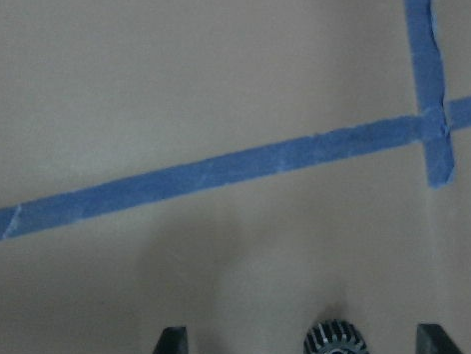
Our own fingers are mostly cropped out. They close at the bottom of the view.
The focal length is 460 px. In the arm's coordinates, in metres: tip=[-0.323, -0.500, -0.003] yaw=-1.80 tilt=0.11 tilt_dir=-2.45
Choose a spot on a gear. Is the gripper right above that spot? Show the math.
Gear: pixel (335, 350)
Spot straight below the gripper: (298, 338)
Error right in the picture ≈ 0.012 m
Error up in the picture ≈ -0.002 m
Picture right, in the arm's axes = (cos(yaw), sin(yaw)) = (cos(-1.80), sin(-1.80)) = (-0.227, -0.974)
Picture up, in the arm's axes = (-sin(yaw), cos(yaw)) = (0.974, -0.227)
Move = error right × picture right + error up × picture up = 0.012 × (-0.227, -0.974) + (-0.002) × (0.974, -0.227) = (-0.005, -0.011) m
New position = tip + move = (-0.323, -0.500) + (-0.005, -0.011) = (-0.328, -0.511) m
Distance to move = √((-0.005)² + (-0.011)²) = 0.012 m
Lined up (within 0.02 m)? 0.012 < 0.02, so yes
